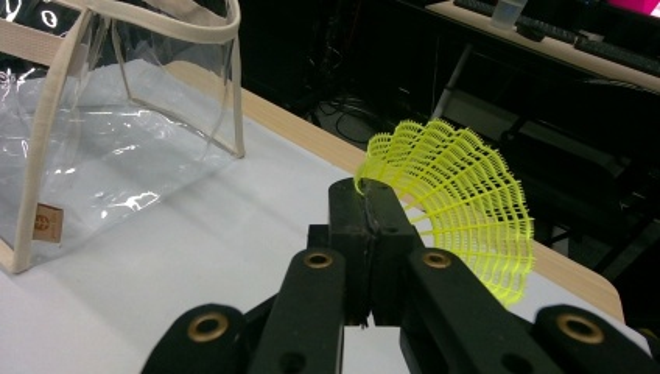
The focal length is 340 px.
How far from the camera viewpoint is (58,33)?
274mm

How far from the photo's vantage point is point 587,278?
1.405 feet

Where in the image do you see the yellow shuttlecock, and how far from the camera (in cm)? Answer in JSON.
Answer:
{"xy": [459, 203], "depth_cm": 14.8}

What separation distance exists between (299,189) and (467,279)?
1.155 feet

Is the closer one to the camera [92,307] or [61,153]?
[92,307]

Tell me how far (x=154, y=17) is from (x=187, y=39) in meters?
0.021

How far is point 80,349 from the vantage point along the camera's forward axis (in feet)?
0.770

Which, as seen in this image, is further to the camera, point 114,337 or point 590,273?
point 590,273

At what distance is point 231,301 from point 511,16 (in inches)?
46.02

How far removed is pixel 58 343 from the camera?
23.5 centimetres

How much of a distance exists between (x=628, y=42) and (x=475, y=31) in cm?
78.3

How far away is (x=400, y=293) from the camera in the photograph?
8.1 cm

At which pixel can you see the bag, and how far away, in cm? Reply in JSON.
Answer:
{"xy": [109, 141], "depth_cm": 40.5}

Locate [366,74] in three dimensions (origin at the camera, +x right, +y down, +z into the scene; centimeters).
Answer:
(21.7, -65.8, 197.9)

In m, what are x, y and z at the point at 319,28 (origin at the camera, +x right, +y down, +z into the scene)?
(-0.050, -0.820, 1.757)

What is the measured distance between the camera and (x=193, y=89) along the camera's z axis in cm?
53.7

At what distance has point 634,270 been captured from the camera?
1.054m

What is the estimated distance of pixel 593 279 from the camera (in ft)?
1.409

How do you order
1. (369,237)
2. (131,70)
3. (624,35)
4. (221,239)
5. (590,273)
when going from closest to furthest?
(369,237) → (221,239) → (590,273) → (131,70) → (624,35)
